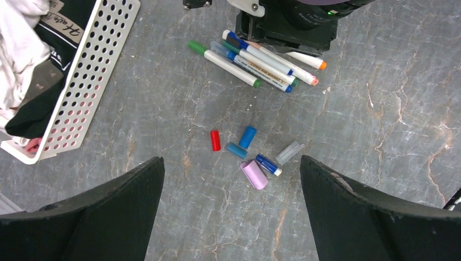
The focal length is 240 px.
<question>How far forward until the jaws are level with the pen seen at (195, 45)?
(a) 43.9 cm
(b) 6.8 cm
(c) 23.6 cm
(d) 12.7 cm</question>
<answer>c</answer>
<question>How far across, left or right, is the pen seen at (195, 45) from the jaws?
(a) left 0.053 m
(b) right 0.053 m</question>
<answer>a</answer>
